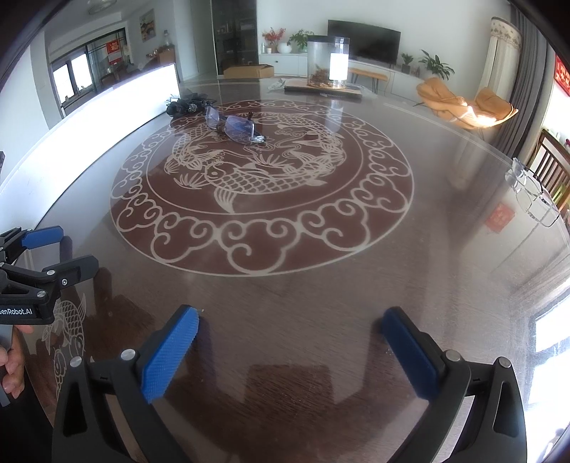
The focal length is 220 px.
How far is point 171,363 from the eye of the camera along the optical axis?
0.074 metres

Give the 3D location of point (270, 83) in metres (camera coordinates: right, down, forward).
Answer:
(-0.044, -0.390, 0.423)

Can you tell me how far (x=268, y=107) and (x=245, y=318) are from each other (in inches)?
12.64

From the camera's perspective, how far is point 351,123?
26.7 centimetres

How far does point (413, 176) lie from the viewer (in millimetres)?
195

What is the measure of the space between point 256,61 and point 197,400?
3.521 metres

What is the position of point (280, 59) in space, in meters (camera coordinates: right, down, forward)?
(-0.108, -2.464, 2.143)

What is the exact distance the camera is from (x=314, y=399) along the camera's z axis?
8.9 centimetres

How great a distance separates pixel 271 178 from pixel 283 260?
84mm

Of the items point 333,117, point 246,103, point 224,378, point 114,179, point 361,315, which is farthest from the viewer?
point 246,103

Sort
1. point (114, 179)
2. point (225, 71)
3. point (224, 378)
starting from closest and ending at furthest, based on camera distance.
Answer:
point (224, 378) → point (114, 179) → point (225, 71)

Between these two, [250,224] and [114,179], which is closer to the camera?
[250,224]

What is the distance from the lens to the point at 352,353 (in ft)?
0.338

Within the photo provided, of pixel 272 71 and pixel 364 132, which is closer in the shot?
pixel 364 132

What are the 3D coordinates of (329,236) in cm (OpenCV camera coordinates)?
(2.8, -0.6, 14.8)

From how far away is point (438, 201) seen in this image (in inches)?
6.84

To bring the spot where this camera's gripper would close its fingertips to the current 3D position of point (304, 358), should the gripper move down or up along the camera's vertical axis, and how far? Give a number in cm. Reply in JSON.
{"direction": "down", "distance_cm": 2.2}

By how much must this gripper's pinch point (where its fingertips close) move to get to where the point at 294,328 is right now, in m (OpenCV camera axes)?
(0.002, 0.009, -0.017)

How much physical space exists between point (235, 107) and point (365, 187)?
27.2cm

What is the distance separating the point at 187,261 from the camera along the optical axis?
13.6cm

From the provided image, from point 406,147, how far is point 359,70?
2537 mm

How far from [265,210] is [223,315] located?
0.083 m

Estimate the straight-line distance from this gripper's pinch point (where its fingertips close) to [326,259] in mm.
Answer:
37

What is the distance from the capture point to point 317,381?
95 mm

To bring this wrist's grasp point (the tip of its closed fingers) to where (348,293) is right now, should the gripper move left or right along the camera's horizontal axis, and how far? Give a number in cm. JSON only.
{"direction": "right", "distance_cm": 3.4}

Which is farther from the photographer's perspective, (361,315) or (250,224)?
(250,224)

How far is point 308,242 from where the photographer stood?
0.477 feet
